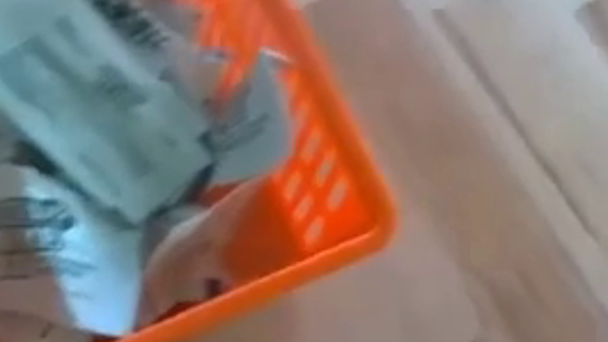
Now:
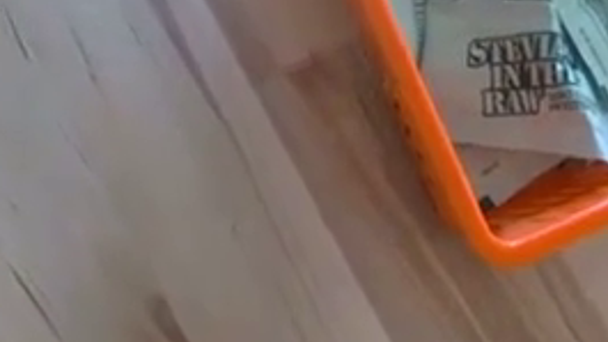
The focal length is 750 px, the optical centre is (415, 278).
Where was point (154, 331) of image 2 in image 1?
out of view
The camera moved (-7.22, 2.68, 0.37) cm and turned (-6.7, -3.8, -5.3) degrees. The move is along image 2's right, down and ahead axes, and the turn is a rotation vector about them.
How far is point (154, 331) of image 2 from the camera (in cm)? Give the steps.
Same point in image 1: out of view, so can't triangulate
Depth by eye: about 18.3 cm
